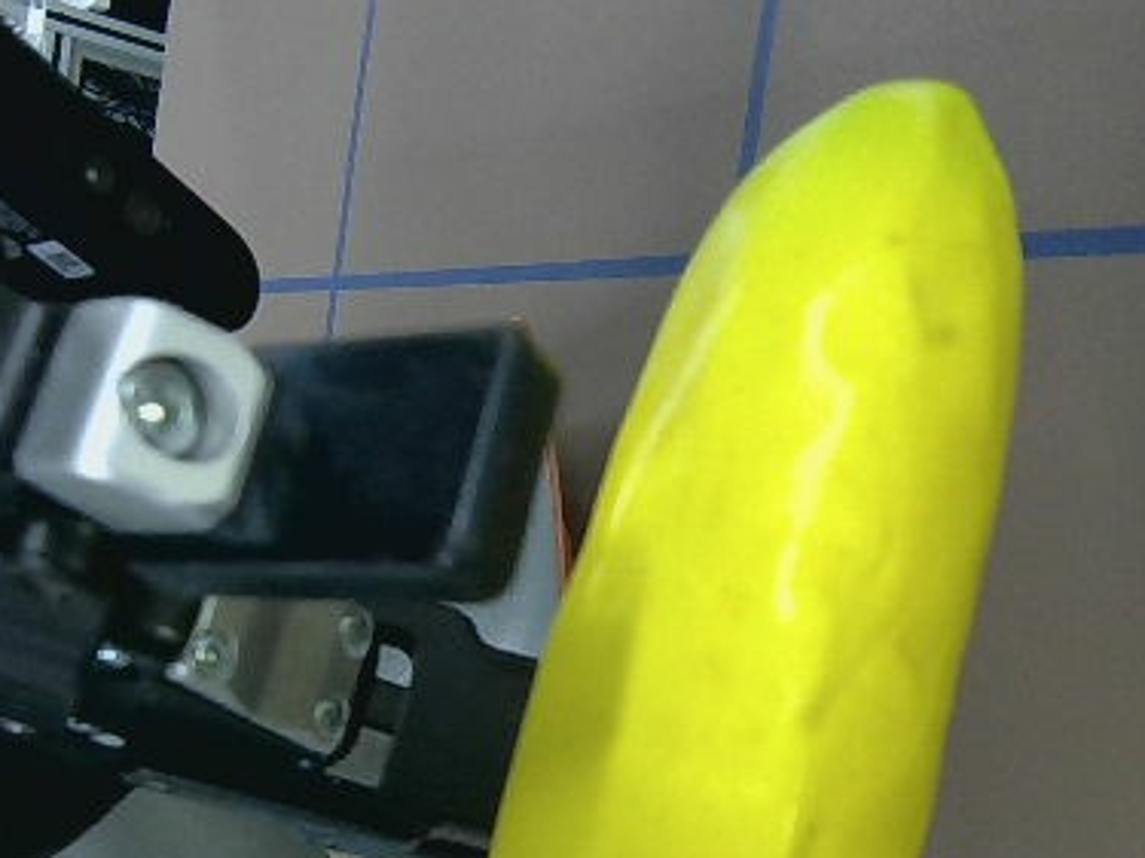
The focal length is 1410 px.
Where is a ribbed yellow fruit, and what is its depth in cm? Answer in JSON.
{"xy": [725, 774], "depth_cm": 12.5}
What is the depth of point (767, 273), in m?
0.14
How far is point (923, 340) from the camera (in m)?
0.13
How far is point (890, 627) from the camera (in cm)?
12.8
